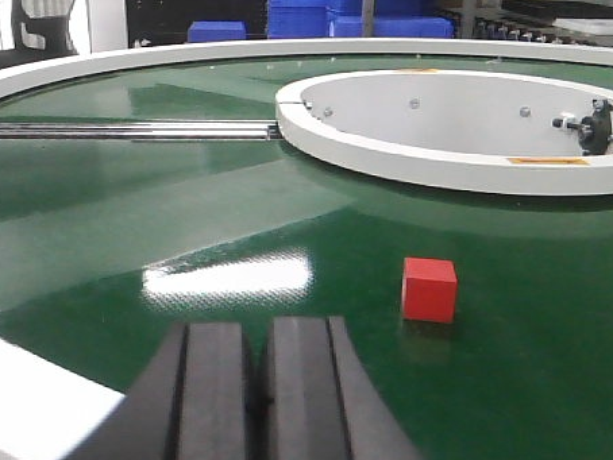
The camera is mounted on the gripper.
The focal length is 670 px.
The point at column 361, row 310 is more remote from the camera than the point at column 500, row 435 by 12.1 centimetres.
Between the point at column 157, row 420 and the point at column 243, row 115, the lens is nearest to the point at column 157, row 420.
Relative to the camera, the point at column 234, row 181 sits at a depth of 77.1 centimetres.
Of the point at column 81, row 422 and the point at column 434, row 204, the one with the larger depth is the point at column 434, row 204.
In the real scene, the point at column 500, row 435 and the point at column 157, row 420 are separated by 33.1 centimetres, point to point.
